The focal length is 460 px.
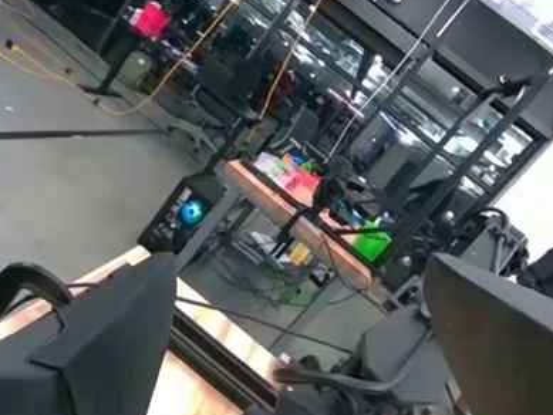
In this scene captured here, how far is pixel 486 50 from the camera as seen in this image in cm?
446.5

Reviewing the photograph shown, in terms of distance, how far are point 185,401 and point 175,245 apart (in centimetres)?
203.6

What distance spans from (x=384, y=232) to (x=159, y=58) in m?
3.427

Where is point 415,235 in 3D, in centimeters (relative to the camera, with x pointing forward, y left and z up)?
(204.3, -61.0, -12.1)

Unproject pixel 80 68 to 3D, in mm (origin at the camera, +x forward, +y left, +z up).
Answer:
(4844, 2110, 1490)

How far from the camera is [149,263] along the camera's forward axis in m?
0.097

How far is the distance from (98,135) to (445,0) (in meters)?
3.479

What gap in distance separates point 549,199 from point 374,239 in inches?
119.19

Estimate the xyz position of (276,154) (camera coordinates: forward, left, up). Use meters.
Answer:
(2.414, 0.002, 0.280)

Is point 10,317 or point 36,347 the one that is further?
point 10,317

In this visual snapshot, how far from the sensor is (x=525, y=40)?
4.412 metres

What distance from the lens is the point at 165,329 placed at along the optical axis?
97 mm

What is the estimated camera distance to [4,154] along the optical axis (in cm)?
254.2

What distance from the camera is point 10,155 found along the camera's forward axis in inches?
101.44

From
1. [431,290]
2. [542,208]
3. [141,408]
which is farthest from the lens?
[542,208]

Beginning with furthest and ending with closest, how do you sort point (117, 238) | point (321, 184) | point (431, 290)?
point (117, 238) > point (321, 184) > point (431, 290)

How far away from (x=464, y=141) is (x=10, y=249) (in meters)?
3.174

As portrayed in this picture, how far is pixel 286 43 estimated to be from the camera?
4.497 metres

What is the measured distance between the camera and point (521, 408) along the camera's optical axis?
0.076 metres

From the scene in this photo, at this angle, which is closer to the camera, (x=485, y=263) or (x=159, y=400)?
(x=485, y=263)

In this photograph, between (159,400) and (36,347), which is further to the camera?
(159,400)

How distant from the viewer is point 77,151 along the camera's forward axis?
125.84 inches

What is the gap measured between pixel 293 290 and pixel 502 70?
3.089 metres
